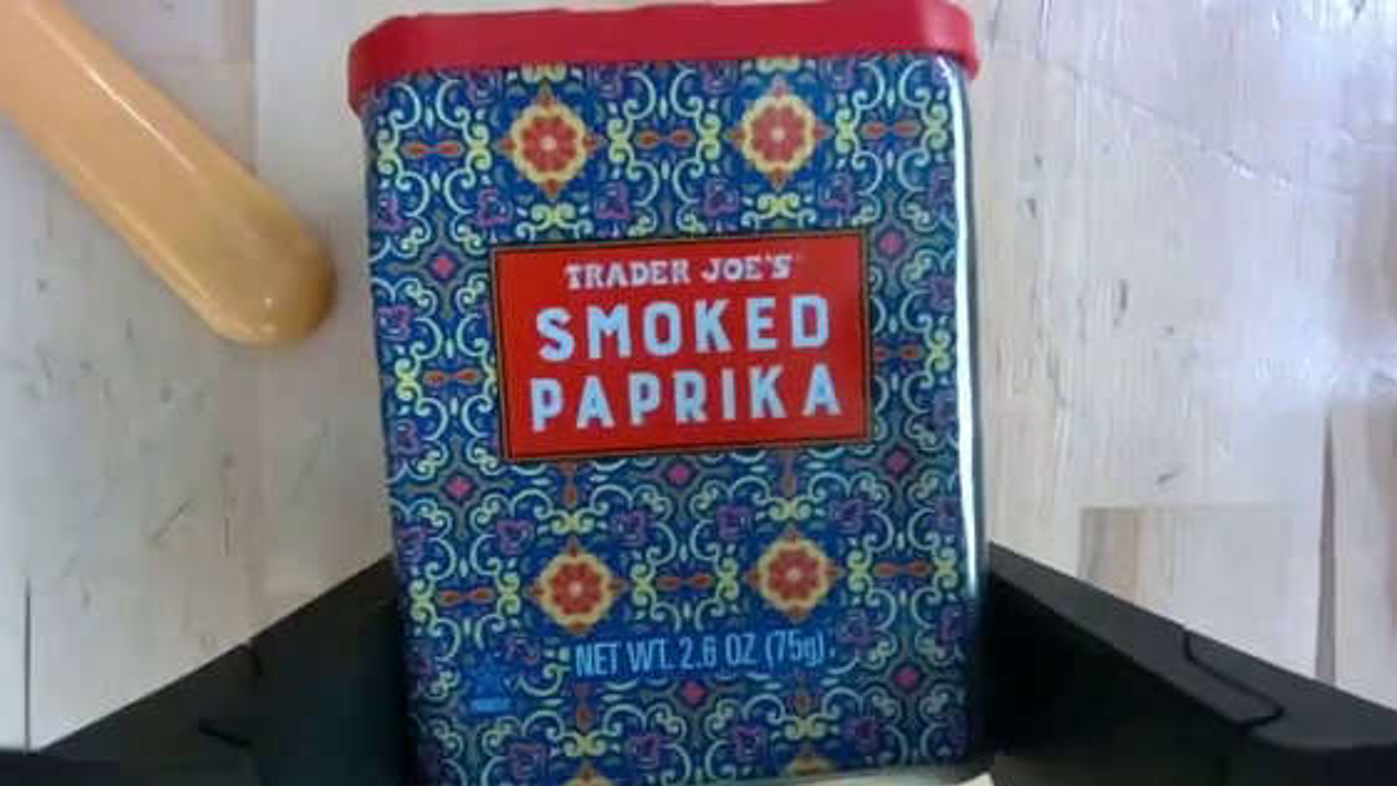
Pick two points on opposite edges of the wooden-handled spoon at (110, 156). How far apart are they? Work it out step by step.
Real size ~ 1.9 cm
Opposite edges: (75, 194), (165, 98)
Apparent size = sqrt((165 - 75)**2 + (194 - 98)**2) = 132 px
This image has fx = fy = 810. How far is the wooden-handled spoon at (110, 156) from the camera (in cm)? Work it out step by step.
Distance = focal length * real size / apparent size = 810 * 1.9 / 132 = 11.7 cm
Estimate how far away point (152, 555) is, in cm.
11.8
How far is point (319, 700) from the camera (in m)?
0.071
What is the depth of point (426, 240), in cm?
7.7
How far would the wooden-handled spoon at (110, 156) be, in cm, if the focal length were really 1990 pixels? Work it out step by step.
Distance = focal length * real size / apparent size = 1990 * 1.9 / 132 = 28.6 cm
